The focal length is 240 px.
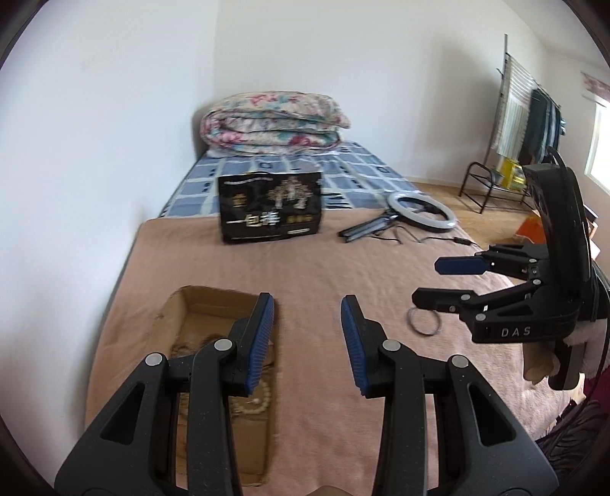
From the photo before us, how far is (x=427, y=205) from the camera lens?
2.515ft

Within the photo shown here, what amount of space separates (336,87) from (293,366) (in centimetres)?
165.2

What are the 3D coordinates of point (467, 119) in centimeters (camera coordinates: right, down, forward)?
(151.5, -113.5, 159.5)

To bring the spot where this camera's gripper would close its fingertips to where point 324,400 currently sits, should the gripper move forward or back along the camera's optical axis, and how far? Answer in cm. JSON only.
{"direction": "forward", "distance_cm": 13.5}

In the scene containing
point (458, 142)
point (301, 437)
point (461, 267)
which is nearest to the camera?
point (461, 267)

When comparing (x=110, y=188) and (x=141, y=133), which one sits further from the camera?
(x=141, y=133)

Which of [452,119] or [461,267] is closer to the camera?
[461,267]

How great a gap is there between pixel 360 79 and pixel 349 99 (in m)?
0.183

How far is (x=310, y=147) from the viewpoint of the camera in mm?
1142

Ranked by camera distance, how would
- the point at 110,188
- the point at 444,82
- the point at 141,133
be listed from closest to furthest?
the point at 110,188 < the point at 141,133 < the point at 444,82

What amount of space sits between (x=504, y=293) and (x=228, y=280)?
422mm

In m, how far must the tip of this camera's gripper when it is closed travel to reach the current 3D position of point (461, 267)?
0.166

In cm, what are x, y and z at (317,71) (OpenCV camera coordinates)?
(7.4, -113.3, 128.3)

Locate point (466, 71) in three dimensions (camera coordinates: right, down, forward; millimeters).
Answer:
(1432, -1511, 1305)

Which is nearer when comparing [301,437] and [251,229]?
[301,437]

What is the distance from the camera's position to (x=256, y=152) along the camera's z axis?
108.7cm

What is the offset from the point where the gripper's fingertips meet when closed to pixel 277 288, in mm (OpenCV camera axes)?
(-52, 52, 296)

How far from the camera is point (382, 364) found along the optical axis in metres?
0.073

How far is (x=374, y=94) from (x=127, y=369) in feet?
6.237

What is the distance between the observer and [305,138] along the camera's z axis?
1115 mm

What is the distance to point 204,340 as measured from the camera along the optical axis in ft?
1.015

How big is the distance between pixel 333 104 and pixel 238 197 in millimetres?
844

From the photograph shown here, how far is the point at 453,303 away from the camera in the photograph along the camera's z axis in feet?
0.466

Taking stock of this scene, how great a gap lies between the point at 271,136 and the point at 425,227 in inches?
32.41

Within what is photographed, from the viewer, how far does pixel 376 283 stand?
17.93 inches

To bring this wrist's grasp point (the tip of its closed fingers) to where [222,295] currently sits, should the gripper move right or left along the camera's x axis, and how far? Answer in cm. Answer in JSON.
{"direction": "left", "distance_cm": 12.5}

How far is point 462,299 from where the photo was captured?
13.6 cm
